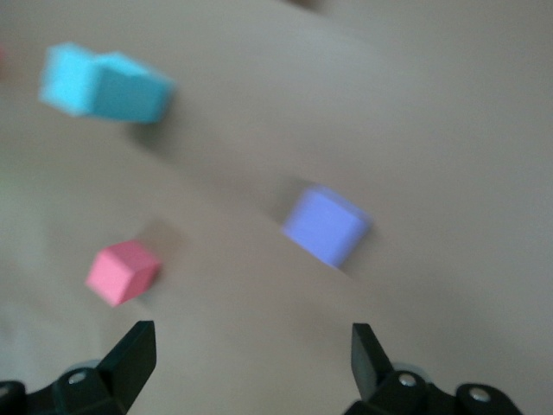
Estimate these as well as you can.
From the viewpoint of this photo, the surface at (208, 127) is eighteen inches away.
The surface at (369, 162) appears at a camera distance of fifteen inches.
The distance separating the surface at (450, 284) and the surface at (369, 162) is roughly seven inches.
